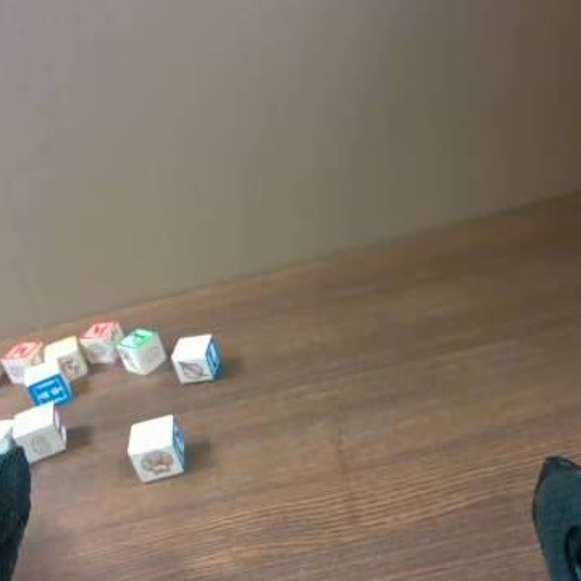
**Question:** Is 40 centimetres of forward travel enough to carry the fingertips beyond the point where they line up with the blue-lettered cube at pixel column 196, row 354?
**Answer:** yes

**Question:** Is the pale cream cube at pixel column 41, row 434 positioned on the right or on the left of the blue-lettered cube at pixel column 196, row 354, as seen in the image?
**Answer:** left

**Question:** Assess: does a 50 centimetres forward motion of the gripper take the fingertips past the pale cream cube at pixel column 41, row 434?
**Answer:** yes

